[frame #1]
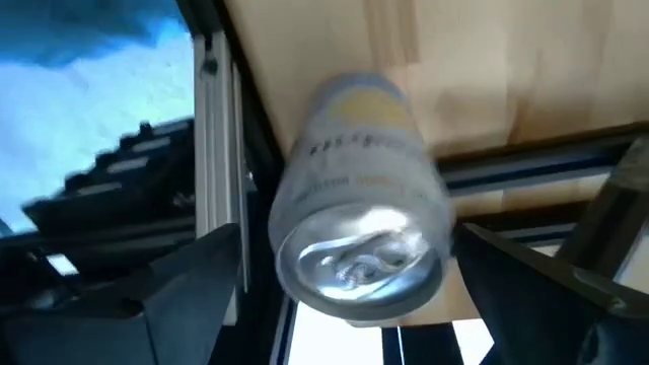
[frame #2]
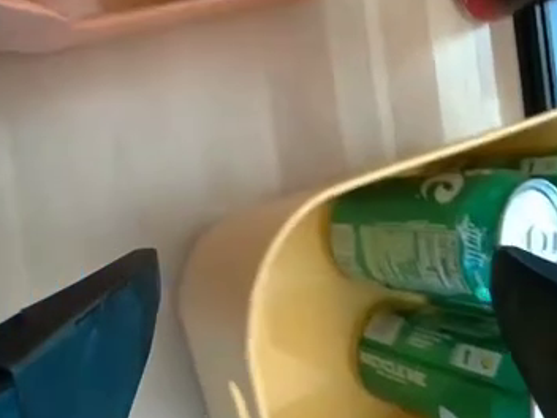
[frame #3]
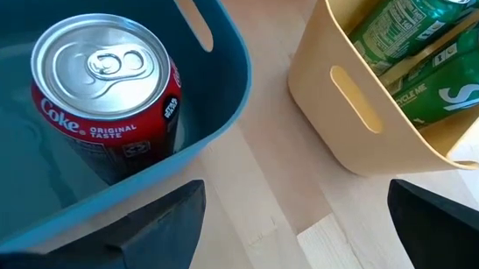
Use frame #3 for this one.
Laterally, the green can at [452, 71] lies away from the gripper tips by 149 millimeters to the right.
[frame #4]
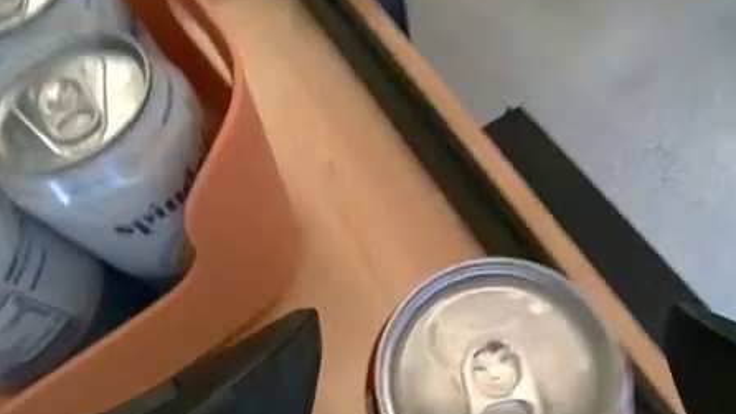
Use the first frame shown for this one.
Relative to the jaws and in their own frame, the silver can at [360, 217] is 1 millimeter to the right, 8 millimeters up and 1 millimeter back.
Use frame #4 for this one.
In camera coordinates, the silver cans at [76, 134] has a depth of 158 millimeters.
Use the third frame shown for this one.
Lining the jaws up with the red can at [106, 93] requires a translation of 87 millimeters to the left and 33 millimeters up.
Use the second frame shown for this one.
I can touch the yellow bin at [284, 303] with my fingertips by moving 10 millimeters to the left, 109 millimeters down and 163 millimeters forward.
